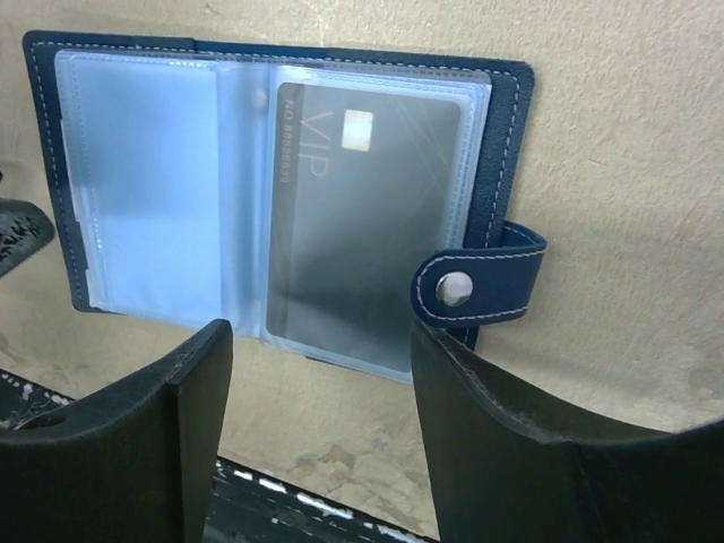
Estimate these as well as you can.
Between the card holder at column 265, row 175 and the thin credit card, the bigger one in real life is the card holder.
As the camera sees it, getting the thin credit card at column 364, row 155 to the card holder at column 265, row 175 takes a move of 31 millimetres to the left, 3 millimetres down and 14 millimetres forward.
